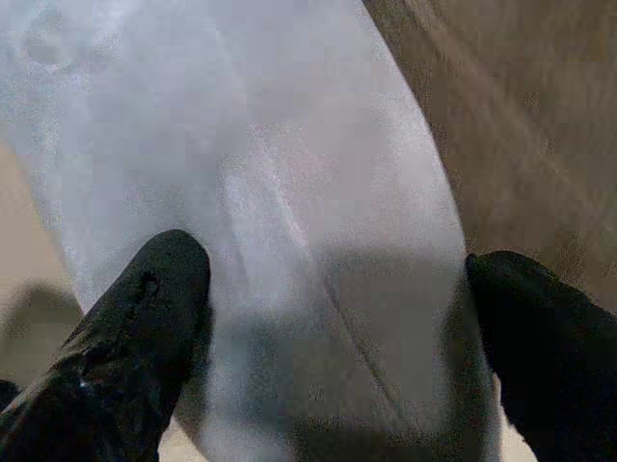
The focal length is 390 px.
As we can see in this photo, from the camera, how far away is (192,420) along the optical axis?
8.2 cm

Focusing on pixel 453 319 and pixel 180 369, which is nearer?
pixel 180 369

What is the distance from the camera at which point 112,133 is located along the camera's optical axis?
4.14 inches

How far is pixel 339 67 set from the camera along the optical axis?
9.6 centimetres

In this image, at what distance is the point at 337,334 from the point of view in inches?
3.69

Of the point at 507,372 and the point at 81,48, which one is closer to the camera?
the point at 507,372

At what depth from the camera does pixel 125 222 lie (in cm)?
10.5

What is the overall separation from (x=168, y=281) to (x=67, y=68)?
2.90 inches

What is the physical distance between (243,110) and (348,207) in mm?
35

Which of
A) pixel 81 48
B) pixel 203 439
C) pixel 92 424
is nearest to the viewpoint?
pixel 92 424

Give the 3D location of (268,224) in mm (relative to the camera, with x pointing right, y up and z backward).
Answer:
(-10, 1, -96)

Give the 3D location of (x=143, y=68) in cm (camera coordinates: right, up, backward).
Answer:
(-4.5, 4.3, -10.5)

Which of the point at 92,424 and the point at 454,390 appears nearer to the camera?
the point at 92,424

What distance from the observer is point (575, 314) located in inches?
2.74

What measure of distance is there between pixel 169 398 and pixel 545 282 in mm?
73

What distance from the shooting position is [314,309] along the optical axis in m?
0.10

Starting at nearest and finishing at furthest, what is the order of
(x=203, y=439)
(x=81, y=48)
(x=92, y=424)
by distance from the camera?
(x=92, y=424)
(x=203, y=439)
(x=81, y=48)

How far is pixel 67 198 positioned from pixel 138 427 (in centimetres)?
7.5

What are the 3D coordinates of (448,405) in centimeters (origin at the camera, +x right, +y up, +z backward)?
(3.1, -4.0, -8.8)

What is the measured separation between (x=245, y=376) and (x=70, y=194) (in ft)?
0.23

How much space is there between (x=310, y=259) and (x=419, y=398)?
0.136 ft

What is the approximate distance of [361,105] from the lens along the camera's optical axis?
0.312 ft

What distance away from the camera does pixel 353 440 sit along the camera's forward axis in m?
0.09
